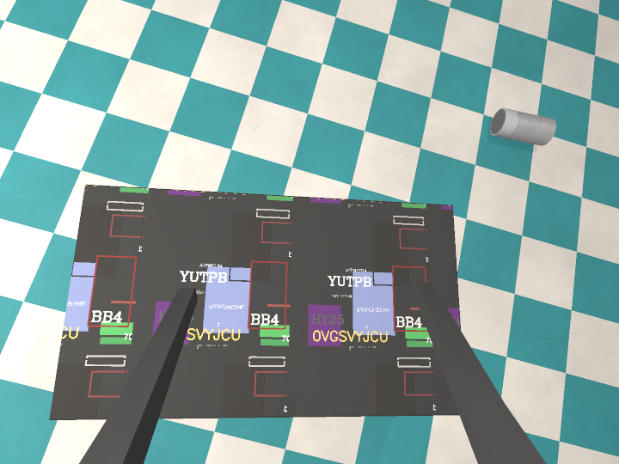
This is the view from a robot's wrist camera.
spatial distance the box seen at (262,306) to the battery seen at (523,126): 12 inches
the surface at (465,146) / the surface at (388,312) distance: 9 inches
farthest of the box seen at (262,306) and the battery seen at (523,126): the battery
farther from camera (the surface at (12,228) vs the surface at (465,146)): the surface at (465,146)
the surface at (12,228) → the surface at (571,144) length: 20 inches
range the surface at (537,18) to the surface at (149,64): 16 inches
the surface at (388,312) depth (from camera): 9 inches
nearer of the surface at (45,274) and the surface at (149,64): the surface at (45,274)
